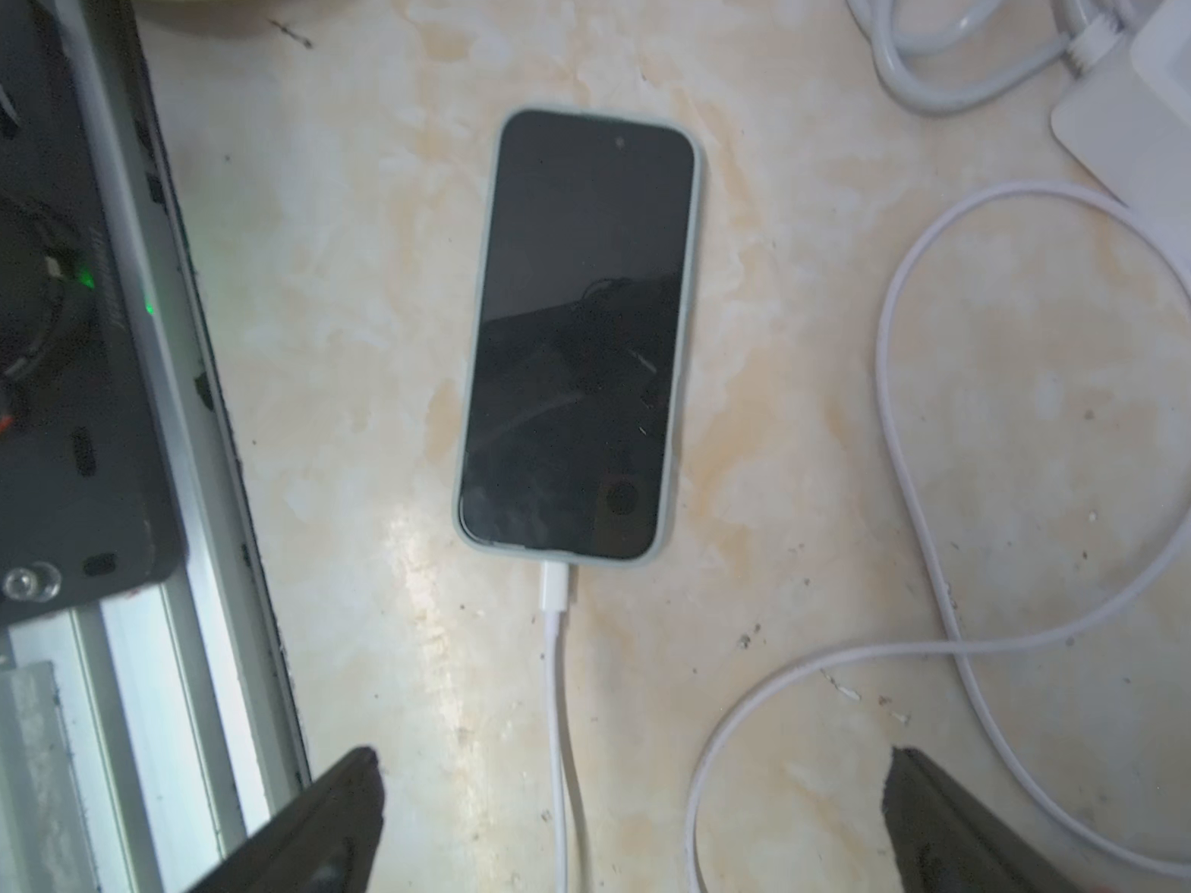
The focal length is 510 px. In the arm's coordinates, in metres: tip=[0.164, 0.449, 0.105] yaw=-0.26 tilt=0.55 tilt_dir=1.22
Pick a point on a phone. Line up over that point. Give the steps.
Phone: at (562, 492)
Where the gripper would land: (627, 636)
Offset right in the picture ≈ -0.023 m
Offset up in the picture ≈ 0.049 m
Picture right, in the arm's axes = (cos(yaw), sin(yaw)) = (cos(-0.26), sin(-0.26)) = (0.966, -0.257)
Picture up, in the arm's axes = (-sin(yaw), cos(yaw)) = (0.257, 0.966)
Move = offset right × picture right + offset up × picture up = -0.023 × (0.966, -0.257) + 0.049 × (0.257, 0.966) = (-0.010, 0.053) m
New position = tip + move = (0.164, 0.449) + (-0.010, 0.053) = (0.154, 0.502) m
Distance to move = √((-0.010)² + 0.053²) = 0.054 m
Lined up to begin with (within 0.02 m)? 0.054 ≥ 0.02, so no
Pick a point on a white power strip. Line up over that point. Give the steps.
White power strip: at (1189, 113)
Where the gripper would land: (627, 636)
Offset right in the picture ≈ 0.184 m
Offset up in the picture ≈ 0.168 m
Picture right, in the arm's axes = (cos(yaw), sin(yaw)) = (cos(-0.26), sin(-0.26)) = (0.966, -0.257)
Picture up, in the arm's axes = (-sin(yaw), cos(yaw)) = (0.257, 0.966)
Move = offset right × picture right + offset up × picture up = 0.184 × (0.966, -0.257) + 0.168 × (0.257, 0.966) = (0.221, 0.115) m
New position = tip + move = (0.164, 0.449) + (0.221, 0.115) = (0.385, 0.564) m
Distance to move = √(0.221² + 0.115²) = 0.249 m
Lined up to begin with (within 0.02 m)? 0.249 ≥ 0.02, so no
